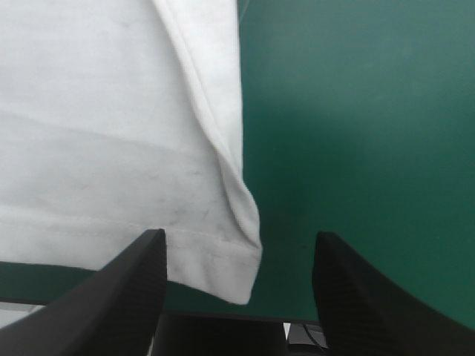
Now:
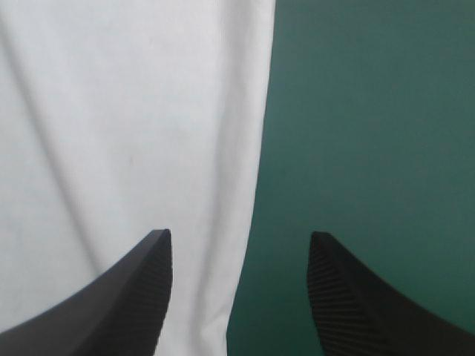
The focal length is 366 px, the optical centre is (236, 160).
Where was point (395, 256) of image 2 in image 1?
out of view
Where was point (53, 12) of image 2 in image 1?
out of view
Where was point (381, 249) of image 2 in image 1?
out of view
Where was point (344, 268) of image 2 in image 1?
on the gripper
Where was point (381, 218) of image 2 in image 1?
out of view
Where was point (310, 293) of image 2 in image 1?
on the gripper
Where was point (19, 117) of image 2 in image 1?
out of view
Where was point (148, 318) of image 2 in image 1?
on the gripper
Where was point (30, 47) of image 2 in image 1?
out of view
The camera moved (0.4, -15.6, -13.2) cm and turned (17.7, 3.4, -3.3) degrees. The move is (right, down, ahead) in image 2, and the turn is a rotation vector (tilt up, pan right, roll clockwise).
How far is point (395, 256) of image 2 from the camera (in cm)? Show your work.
In image 1: out of view, so can't triangulate
Depth by eye ≈ 25.6 cm
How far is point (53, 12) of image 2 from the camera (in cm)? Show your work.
In image 1: out of view, so can't triangulate
Depth by eye ≈ 21.0 cm
